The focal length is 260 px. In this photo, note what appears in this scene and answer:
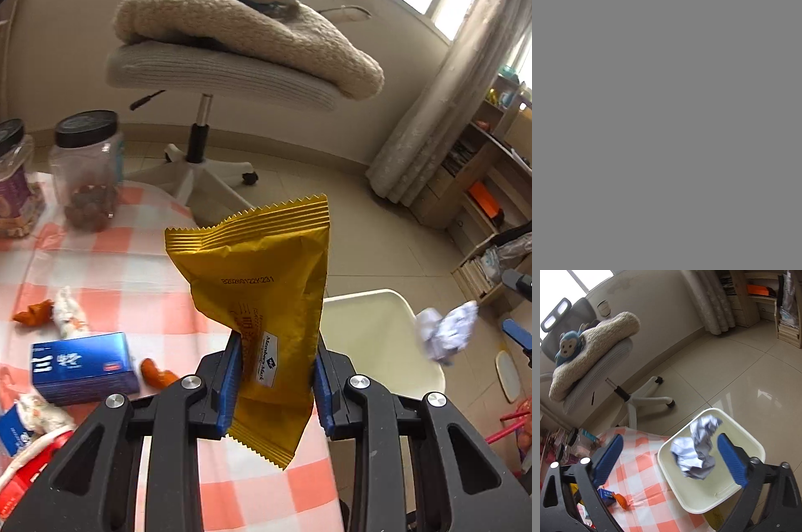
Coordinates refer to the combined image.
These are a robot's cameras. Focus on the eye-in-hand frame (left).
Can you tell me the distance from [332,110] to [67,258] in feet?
1.771

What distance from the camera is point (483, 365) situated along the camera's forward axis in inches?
29.83

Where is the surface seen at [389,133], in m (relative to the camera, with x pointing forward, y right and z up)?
(1.219, 0.701, 0.772)

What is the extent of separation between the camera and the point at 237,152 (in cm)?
116.3

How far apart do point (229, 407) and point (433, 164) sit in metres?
1.484

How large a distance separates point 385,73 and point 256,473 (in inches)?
59.65

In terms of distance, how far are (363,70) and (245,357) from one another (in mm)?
555

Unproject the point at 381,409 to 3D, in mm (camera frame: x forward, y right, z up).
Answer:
(61, 34, -42)

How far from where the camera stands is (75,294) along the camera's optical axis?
0.836 feet

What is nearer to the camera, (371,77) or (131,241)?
(131,241)

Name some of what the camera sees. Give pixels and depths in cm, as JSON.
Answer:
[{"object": "yellow wrapper", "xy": [264, 295], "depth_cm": 9.6}]

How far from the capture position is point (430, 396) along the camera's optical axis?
0.062 metres

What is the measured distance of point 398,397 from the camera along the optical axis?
7.0cm

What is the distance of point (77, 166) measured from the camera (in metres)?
0.242

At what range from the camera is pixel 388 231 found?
112.3cm

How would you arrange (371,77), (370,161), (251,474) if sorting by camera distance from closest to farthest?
(251,474) < (371,77) < (370,161)

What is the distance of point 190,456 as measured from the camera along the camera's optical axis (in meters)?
0.050

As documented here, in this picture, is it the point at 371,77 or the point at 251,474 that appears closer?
the point at 251,474
